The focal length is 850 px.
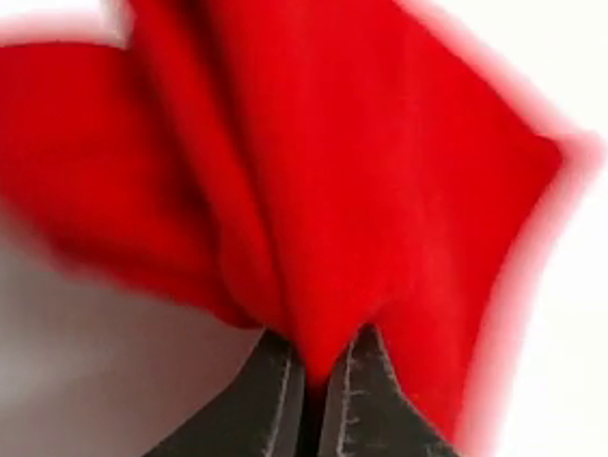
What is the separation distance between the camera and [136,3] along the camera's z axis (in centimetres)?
16.7

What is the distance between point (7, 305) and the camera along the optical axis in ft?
0.816

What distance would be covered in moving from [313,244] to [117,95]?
7.4cm

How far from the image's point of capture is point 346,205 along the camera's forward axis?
151 millimetres

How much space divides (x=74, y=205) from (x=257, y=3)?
6.0 cm

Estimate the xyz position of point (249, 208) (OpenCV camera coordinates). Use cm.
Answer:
(-0.9, -0.3, 14.6)

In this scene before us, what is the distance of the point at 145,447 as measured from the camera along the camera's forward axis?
0.271 m

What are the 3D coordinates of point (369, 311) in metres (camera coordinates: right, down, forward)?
(0.011, 0.014, 0.138)

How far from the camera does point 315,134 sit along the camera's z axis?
15.4 centimetres

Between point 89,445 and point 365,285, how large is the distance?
0.501 ft

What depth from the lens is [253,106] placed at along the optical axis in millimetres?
151

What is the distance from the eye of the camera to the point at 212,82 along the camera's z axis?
0.159m

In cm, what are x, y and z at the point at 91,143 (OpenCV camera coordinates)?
(-4.5, -1.8, 18.6)

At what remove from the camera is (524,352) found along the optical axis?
0.370 m

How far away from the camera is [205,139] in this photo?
15.5 centimetres
